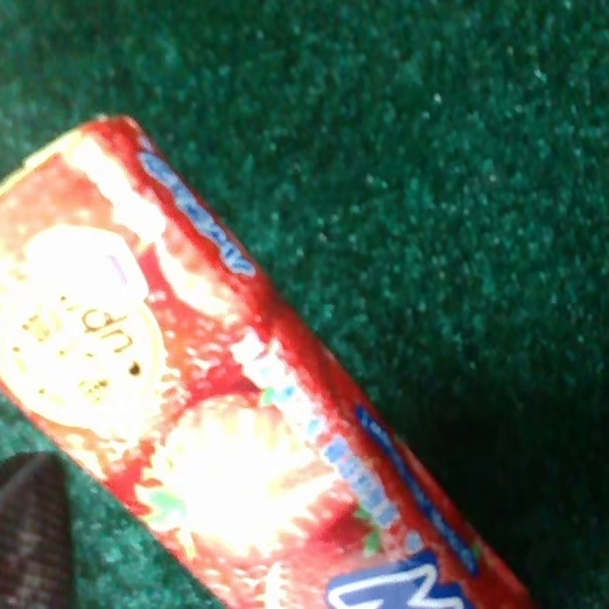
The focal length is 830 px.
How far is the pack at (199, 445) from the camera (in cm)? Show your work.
Real size ≈ 3.0 cm
Edges: (128, 507), (319, 343)
Size in pixels = √((319 - 128)² + (507 - 343)²) = 252 px
Distance = focal length · real size / size in pixels = 830 · 3.0 / 252 = 9.9 cm
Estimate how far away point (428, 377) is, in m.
0.116
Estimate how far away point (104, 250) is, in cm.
8.9
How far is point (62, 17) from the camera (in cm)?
9.9
